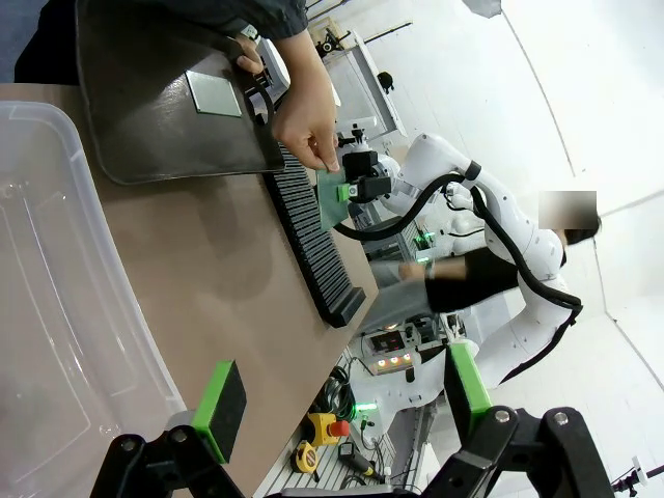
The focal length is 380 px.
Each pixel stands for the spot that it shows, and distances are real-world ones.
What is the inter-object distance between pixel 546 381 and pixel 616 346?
0.793 m

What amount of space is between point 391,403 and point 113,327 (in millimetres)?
853

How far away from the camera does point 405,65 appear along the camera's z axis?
10.801 feet

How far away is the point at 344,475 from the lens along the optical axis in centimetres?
90.2

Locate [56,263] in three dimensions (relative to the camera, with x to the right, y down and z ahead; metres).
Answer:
(-0.277, 0.008, 0.307)

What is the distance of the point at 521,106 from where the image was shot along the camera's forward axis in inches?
121.01

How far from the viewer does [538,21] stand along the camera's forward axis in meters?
2.759

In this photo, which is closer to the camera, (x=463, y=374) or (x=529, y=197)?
(x=463, y=374)

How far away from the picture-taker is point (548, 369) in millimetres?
2907

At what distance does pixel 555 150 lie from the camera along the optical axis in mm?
3085

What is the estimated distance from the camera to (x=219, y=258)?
555 millimetres

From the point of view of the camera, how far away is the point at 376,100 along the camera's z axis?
10.614ft

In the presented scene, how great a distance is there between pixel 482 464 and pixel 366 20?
156.92 inches

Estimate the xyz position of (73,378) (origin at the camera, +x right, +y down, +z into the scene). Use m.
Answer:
(-0.249, 0.119, 0.288)

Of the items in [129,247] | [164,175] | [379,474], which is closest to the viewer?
[129,247]

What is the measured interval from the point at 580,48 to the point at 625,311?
107.33 inches

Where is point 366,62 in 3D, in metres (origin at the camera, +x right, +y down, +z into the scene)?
(0.303, -1.664, 2.969)

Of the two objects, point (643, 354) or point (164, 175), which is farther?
point (643, 354)

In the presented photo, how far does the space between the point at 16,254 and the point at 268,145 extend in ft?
1.795

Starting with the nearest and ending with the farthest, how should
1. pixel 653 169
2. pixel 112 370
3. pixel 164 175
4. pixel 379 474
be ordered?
pixel 112 370 < pixel 164 175 < pixel 379 474 < pixel 653 169

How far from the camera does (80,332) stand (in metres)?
0.311

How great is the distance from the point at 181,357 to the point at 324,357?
375 mm

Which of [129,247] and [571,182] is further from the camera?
[571,182]
